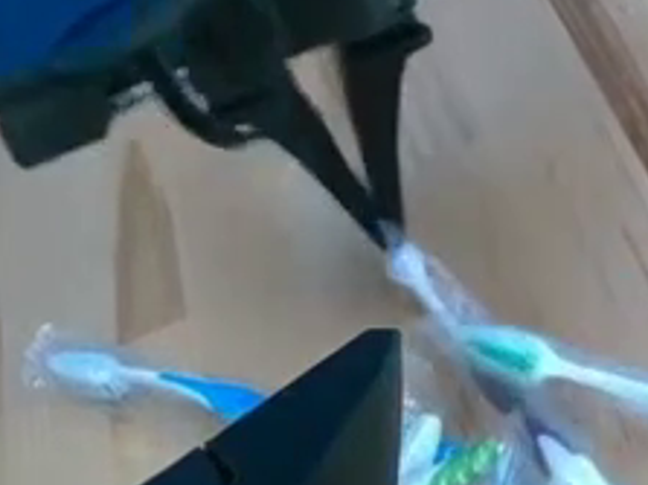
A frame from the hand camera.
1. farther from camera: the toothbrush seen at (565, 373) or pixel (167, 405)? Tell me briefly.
As for the toothbrush seen at (565, 373) and pixel (167, 405), the farther away is pixel (167, 405).
